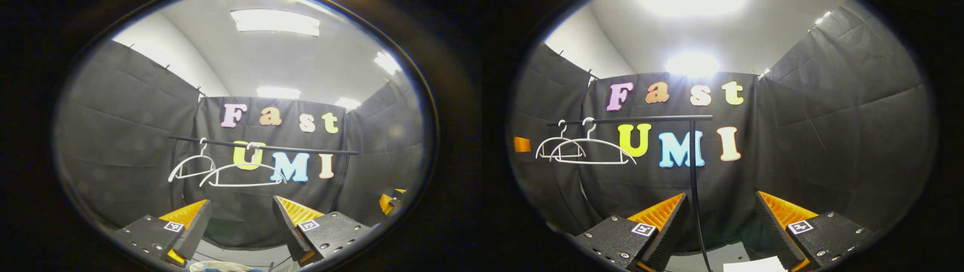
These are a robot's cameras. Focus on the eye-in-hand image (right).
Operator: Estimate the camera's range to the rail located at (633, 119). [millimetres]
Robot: 375 millimetres
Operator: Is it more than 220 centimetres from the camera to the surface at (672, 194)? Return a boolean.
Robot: false
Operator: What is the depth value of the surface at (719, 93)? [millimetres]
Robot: 1193 millimetres
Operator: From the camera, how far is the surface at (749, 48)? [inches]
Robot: 85.2 inches
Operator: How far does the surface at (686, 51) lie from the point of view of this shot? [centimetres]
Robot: 214.9 centimetres
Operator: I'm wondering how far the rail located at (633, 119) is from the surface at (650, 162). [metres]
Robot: 0.705 metres
